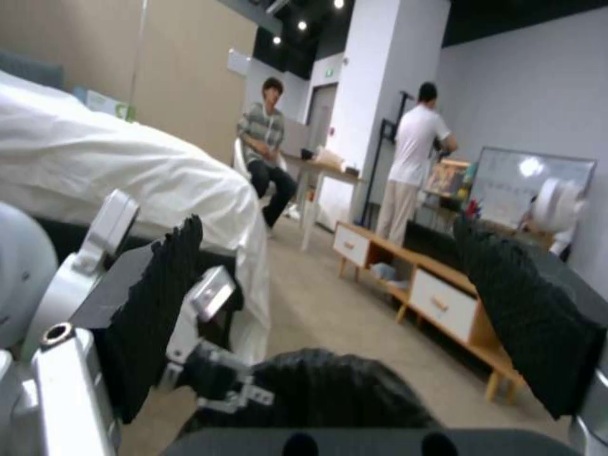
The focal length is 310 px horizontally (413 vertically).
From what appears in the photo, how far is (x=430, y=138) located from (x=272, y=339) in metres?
2.321

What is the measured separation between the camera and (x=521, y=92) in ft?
14.792

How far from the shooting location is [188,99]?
11.951ft

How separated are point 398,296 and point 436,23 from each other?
4045 millimetres

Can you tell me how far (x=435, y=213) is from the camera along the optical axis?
12.391ft

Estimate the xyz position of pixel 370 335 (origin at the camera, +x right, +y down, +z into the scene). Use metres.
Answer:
(0.405, 0.486, 1.871)

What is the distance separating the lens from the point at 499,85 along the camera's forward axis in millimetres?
4801

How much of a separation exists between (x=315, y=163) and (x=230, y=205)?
2.425 meters

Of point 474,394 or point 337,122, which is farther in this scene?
point 337,122

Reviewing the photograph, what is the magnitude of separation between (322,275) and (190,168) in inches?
73.57

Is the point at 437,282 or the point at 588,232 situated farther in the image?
the point at 588,232

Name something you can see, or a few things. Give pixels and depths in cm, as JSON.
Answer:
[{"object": "white pillar", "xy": [387, 94], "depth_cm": 450.0}]

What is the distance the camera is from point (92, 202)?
0.839 m

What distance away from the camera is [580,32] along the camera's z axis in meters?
4.010

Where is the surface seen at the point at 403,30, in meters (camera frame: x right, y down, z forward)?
(1.459, -2.184, 4.495)

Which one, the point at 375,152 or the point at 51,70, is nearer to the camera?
the point at 51,70

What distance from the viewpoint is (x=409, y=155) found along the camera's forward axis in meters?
3.048

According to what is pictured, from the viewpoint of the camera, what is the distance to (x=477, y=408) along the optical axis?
148.9 cm
